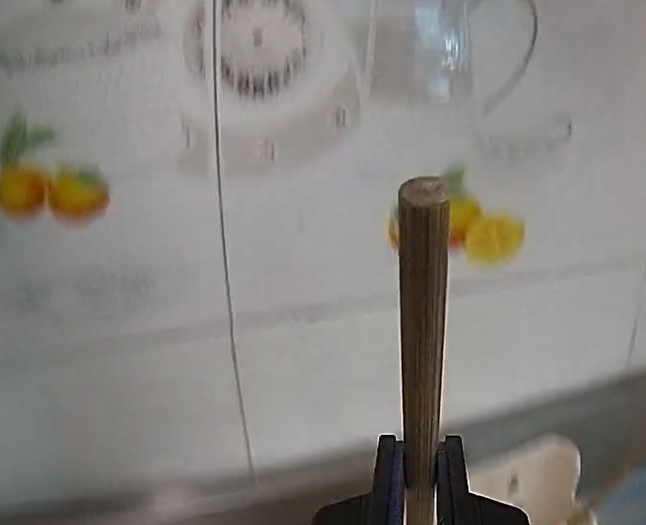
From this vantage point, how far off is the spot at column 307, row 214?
about 34.4 cm
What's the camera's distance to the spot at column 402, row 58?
about 32.6 cm
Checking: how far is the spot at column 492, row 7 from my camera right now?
about 32.8 cm
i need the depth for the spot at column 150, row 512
about 35.2 cm
